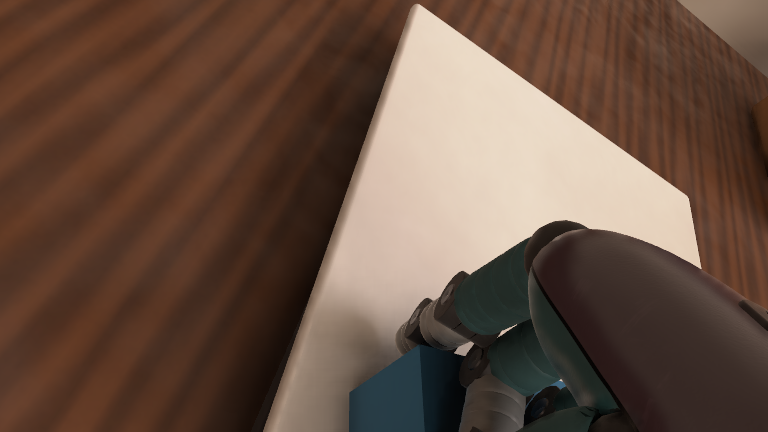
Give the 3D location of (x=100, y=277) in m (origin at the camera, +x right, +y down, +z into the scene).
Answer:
(-0.096, 0.021, 0.223)

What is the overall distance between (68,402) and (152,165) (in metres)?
0.097

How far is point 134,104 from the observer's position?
0.883 feet

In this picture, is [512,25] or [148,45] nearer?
[148,45]

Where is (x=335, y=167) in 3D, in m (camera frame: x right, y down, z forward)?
(-0.023, -0.023, 0.314)

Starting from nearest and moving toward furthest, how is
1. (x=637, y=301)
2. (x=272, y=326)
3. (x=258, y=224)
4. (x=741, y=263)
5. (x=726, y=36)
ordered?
(x=637, y=301) < (x=272, y=326) < (x=258, y=224) < (x=741, y=263) < (x=726, y=36)

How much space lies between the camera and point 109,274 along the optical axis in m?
0.225

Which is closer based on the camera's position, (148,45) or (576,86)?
(148,45)

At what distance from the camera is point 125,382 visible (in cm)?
20.9

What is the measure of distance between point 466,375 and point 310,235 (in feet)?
0.392

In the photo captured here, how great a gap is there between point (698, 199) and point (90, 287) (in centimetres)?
45.6

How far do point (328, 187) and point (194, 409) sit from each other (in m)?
0.122

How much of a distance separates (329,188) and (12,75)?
5.24 inches

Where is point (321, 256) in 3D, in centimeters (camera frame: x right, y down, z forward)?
(-2.6, 1.7, 28.0)

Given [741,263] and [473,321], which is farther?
[741,263]

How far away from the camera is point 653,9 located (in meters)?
0.715

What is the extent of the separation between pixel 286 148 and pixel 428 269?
9.1 centimetres

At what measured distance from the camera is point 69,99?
0.254 metres

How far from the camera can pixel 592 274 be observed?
0.116 metres

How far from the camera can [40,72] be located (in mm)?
253

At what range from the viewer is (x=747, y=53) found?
1.068 metres

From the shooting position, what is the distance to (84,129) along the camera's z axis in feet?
0.821

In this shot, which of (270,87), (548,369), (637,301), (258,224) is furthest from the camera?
(270,87)
